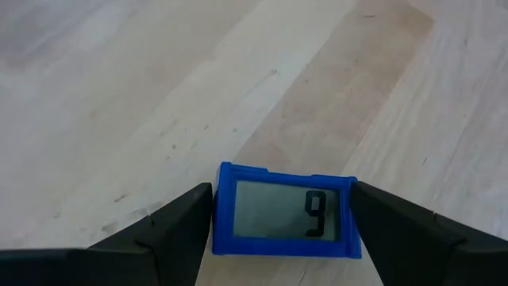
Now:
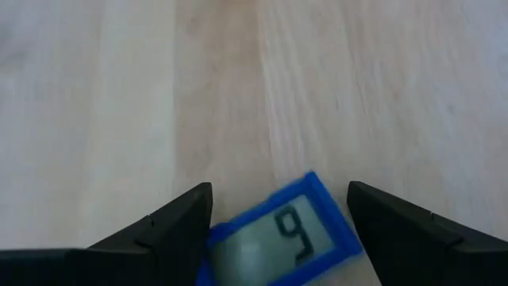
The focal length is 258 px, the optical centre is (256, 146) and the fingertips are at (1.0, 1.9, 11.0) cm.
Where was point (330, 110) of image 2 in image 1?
[417, 161]
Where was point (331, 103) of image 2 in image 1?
[422, 156]
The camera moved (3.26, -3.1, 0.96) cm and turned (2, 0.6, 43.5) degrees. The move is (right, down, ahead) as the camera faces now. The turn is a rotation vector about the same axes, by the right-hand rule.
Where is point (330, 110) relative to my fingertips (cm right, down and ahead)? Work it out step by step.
Match in image 1: (417, 161)
Lens distortion: small
With the camera's turn undone = (417, 161) rotated by (-2, -0.6, -43.5) degrees = (382, 56)
Disparity in y = 56 - 110 = -54 px
Pixels from centre = 56 - 146 = -90 px
Depth = (focal length * move down - pixels from centre * move ahead) / disparity = (258 * (-3.1) - (-90) * 0.96) / (-54) = (-799.8 - (-86.4)) / (-54) = -713.4 / (-54) = 13.2 cm
Right of the camera = (x - centre x) * depth / focal length = (330 - 256) * 13.2 / 258 = 3.8 cm
Down from the camera = (y - centre y) * depth / focal length = (110 - 146) * 13.2 / 258 = -1.8 cm
Offset = (right, down, depth) - fingertips = (3.8, -1.8, 13.2) - (1.0, 1.9, 11.0) = (2.8, -3.7, 2.2) cm
Between the fingers? no
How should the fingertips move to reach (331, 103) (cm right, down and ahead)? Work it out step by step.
Match in image 1: (422, 156)
Lens distortion: small
With the camera's turn undone = (422, 156) rotated by (-2, -0.6, -43.5) degrees = (383, 49)
Disparity in y = 49 - 103 = -54 px
Pixels from centre = 49 - 146 = -97 px
Depth = (focal length * move down - pixels from centre * move ahead) / disparity = (258 * (-3.1) - (-97) * 0.96) / (-54) = (-799.8 - (-93.12)) / (-54) = -706.68 / (-54) = 13.1 cm
Right of the camera = (x - centre x) * depth / focal length = (331 - 256) * 13.1 / 258 = 3.8 cm
Down from the camera = (y - centre y) * depth / focal length = (103 - 146) * 13.1 / 258 = -2.2 cm
Offset = (right, down, depth) - fingertips = (3.8, -2.2, 13.1) - (1.0, 1.9, 11.0) = (2.8, -4.1, 2.1) cm
Between the fingers? no
